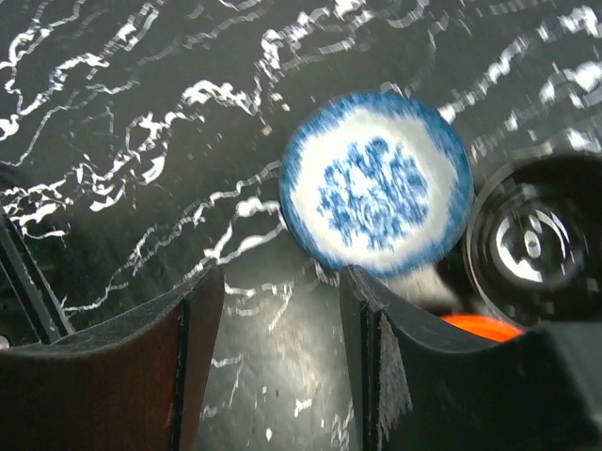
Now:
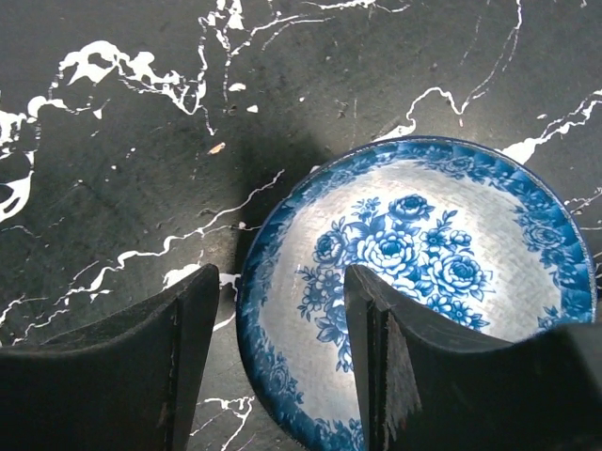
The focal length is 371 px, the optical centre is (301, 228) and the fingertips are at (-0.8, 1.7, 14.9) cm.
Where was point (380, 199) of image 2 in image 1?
[358, 143]
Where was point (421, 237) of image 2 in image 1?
[387, 164]
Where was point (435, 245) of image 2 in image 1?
[395, 168]
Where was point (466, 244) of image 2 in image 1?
[412, 164]
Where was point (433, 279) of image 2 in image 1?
[397, 190]
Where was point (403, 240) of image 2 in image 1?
[376, 168]
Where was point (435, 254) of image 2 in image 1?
[397, 174]
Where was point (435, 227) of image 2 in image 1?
[394, 157]
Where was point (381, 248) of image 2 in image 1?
[365, 175]
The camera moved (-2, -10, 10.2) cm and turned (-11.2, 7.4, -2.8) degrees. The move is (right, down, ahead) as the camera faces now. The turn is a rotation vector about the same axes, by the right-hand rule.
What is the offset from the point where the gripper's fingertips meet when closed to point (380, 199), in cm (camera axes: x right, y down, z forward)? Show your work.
Match in image 1: (358, 143)
Lens distortion: small
Corrected for the turn = (358, 143) rotated by (11.2, -7.4, 2.8) degrees = (318, 66)
Parallax in y = 66 − 199 = -133 px
Pixels from centre = 66 − 228 = -162 px
Depth = (focal length × move down − pixels from centre × move ahead) / parallax = (371 × (-10) − (-162) × 10.2) / (-133) = (-3710 − (-1652.4)) / (-133) = -2057.6 / (-133) = 15.5 cm
Right of the camera = (x − centre x) × depth / focal length = (380 − 301) × 15.5 / 371 = 3.3 cm
Down from the camera = (y − centre y) × depth / focal length = (199 − 228) × 15.5 / 371 = -1.2 cm
From the fingertips = (right, down, depth) − fingertips = (3.3, -1.2, 15.5) − (-0.8, 1.7, 14.9) = (4.1, -2.9, 0.6) cm
Between the fingers? no
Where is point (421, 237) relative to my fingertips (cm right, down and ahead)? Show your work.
Match in image 1: (387, 164)
Lens distortion: small
Corrected for the turn = (387, 164) rotated by (11.2, -7.4, 2.8) degrees = (346, 91)
Parallax in y = 91 − 237 = -146 px
Pixels from centre = 91 − 228 = -137 px
Depth = (focal length × move down − pixels from centre × move ahead) / parallax = (371 × (-10) − (-137) × 10.2) / (-146) = (-3710 − (-1397.4)) / (-146) = -2312.6 / (-146) = 15.8 cm
Right of the camera = (x − centre x) × depth / focal length = (421 − 301) × 15.8 / 371 = 5.1 cm
Down from the camera = (y − centre y) × depth / focal length = (237 − 228) × 15.8 / 371 = 0.4 cm
From the fingertips = (right, down, depth) − fingertips = (5.1, 0.4, 15.8) − (-0.8, 1.7, 14.9) = (5.9, -1.3, 0.9) cm
Between the fingers? no
